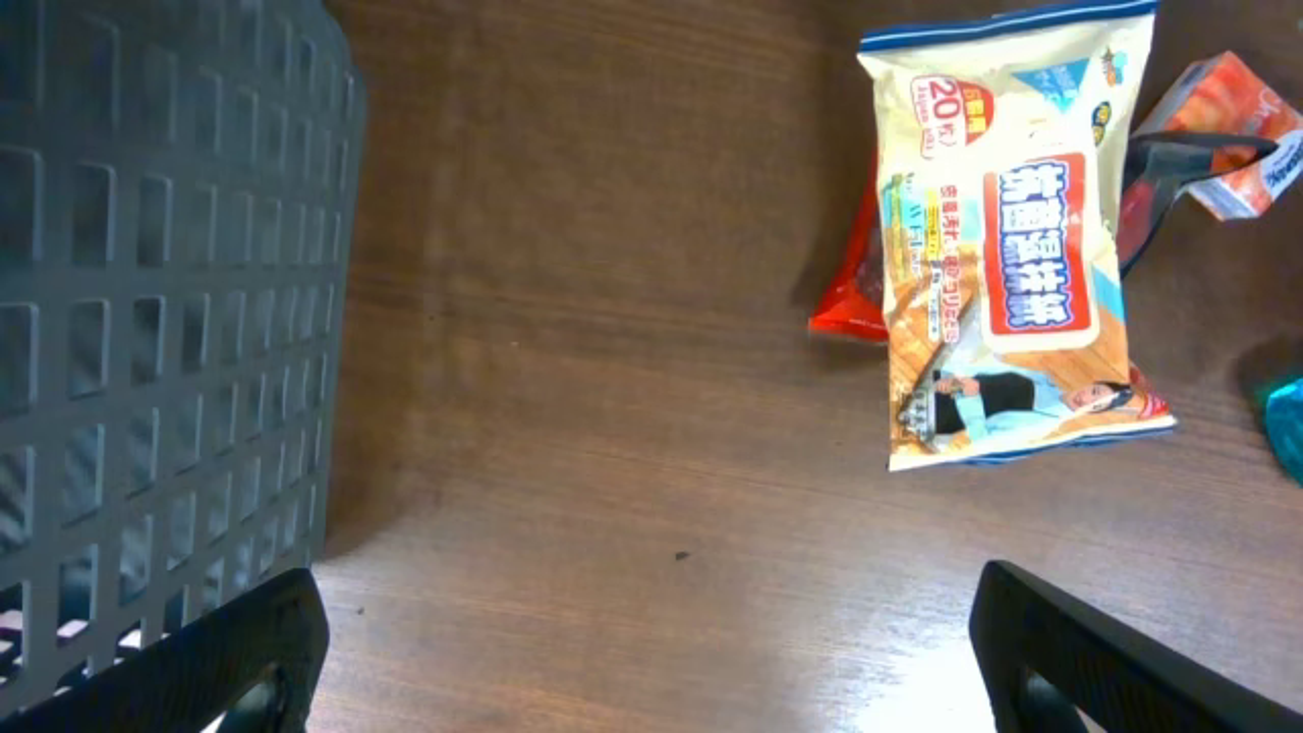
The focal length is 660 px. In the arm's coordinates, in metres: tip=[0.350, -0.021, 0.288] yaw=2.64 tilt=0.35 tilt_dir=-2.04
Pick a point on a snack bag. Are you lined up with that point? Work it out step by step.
Snack bag: at (1002, 90)
Going straight down, the gripper lands at: (658, 370)
Offset right in the image ≈ 0.155 m
Offset up in the image ≈ 0.139 m
Image right, in the arm's axes = (cos(yaw), sin(yaw)) = (cos(2.64), sin(2.64)) = (-0.877, 0.481)
Image up, in the arm's axes = (-sin(yaw), cos(yaw)) = (-0.481, -0.877)
Move = offset right × image right + offset up × image up = 0.155 × (-0.877, 0.481) + 0.139 × (-0.481, -0.877) = (-0.203, -0.047) m
New position = tip + move = (0.350, -0.021) + (-0.203, -0.047) = (0.147, -0.068) m
Distance to move = √((-0.203)² + (-0.047)²) = 0.208 m
Lined up (within 0.02 m)? 0.208 ≥ 0.02, so no
